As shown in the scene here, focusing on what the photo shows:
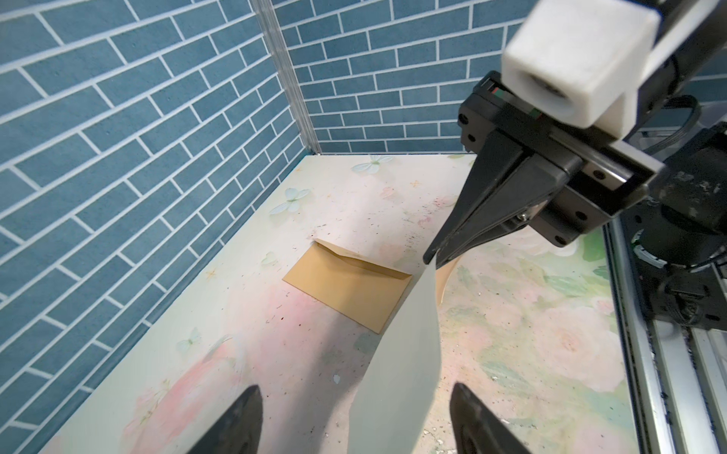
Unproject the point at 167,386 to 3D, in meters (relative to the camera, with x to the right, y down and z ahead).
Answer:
(-0.300, 0.206, 0.408)

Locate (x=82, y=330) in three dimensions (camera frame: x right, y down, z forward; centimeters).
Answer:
(-46.5, 13.0, 43.4)

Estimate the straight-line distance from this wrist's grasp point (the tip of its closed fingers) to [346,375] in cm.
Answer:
27.7

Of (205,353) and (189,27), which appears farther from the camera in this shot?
(189,27)

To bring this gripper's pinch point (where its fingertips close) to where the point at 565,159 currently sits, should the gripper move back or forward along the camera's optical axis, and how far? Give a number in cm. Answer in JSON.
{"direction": "forward", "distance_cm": 3.7}

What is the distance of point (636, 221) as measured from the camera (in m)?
0.384

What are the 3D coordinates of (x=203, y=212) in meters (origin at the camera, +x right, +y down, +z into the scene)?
(-0.347, -0.077, 0.587)

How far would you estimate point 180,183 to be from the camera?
533 millimetres

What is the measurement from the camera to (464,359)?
32.4cm

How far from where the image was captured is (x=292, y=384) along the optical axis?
1.175ft

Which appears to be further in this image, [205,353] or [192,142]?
[192,142]

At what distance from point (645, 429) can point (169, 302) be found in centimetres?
75.4

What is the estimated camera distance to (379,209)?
0.557 m

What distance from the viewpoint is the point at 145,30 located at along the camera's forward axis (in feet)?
1.468

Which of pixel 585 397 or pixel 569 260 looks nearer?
pixel 585 397

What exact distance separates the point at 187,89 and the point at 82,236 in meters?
0.318

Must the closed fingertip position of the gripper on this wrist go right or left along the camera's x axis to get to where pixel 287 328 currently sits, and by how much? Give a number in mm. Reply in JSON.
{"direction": "left", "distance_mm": 109}

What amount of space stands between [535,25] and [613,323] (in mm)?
380

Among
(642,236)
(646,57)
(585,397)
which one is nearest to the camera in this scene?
(646,57)

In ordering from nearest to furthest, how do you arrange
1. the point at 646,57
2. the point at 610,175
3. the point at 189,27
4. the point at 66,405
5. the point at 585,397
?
the point at 646,57 → the point at 610,175 → the point at 585,397 → the point at 66,405 → the point at 189,27

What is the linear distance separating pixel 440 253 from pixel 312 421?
278 mm

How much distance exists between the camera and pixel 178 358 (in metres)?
0.438

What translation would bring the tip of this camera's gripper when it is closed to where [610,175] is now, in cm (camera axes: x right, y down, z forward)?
(13.0, -8.5, 3.4)

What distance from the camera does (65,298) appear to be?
1.348 ft

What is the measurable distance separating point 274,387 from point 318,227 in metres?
0.310

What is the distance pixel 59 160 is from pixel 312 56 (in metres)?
0.557

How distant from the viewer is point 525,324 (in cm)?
33.4
